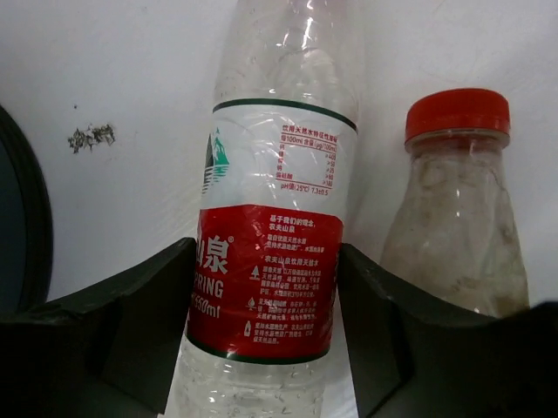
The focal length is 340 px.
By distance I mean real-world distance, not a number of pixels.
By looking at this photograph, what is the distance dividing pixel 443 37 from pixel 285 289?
152mm

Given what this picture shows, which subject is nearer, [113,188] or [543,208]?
[543,208]

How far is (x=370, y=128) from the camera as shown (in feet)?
0.576

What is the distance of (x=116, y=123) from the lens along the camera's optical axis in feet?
0.645

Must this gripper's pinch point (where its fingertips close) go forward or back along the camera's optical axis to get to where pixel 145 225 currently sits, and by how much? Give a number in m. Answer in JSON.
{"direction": "forward", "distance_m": 0.041}

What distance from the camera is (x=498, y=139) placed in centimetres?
13.4

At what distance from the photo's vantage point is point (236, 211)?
0.391ft

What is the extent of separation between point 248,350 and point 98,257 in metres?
0.123

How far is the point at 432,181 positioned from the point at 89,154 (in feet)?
0.605

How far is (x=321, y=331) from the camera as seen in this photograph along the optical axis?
0.126 metres

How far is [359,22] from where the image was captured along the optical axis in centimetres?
17.8

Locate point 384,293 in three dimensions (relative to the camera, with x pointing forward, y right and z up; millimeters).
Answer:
(89, 28, -21)

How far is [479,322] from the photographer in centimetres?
6.4

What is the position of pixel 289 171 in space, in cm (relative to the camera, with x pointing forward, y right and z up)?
(12.0, 0.3, 1.4)

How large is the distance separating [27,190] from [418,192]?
8.15 inches

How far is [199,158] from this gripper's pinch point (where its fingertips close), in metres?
0.071

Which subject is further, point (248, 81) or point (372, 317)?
point (248, 81)

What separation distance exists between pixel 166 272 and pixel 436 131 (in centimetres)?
11.6

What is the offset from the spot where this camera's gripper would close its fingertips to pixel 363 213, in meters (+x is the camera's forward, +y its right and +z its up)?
(0.024, 0.049, 0.016)

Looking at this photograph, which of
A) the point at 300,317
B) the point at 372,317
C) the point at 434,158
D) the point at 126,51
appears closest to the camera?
the point at 372,317

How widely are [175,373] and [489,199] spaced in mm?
175

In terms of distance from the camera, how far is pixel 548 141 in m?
0.163

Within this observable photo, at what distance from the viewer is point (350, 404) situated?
0.170m

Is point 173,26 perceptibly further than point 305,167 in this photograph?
Yes

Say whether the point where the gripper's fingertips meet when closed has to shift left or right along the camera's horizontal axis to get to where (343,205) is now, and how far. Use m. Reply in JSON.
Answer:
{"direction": "right", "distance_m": 0.031}

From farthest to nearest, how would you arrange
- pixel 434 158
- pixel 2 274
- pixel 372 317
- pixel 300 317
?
pixel 2 274 > pixel 434 158 > pixel 300 317 > pixel 372 317

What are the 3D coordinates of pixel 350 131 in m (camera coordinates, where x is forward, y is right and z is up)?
(0.136, 0.029, 0.032)
